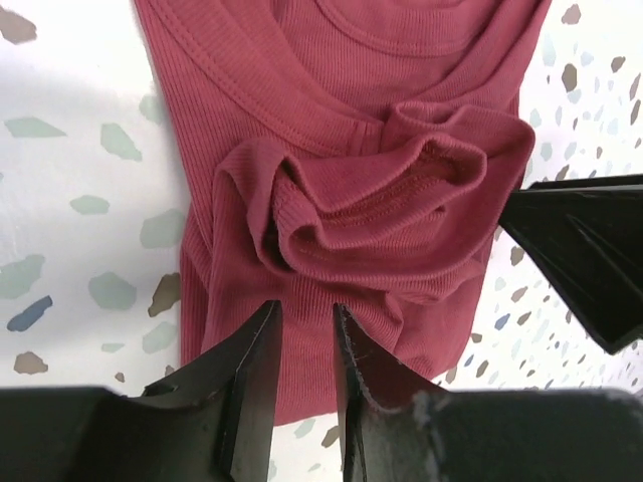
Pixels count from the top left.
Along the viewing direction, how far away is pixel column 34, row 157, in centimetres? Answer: approx. 12.5 cm
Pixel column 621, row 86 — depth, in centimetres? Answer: approx. 30.2 cm
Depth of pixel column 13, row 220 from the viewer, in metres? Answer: approx. 0.127 m
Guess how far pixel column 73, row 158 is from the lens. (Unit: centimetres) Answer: approx. 13.1 cm
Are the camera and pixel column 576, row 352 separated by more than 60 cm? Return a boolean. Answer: false
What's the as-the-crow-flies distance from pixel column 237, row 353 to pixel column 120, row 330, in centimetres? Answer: approx. 8.9 cm
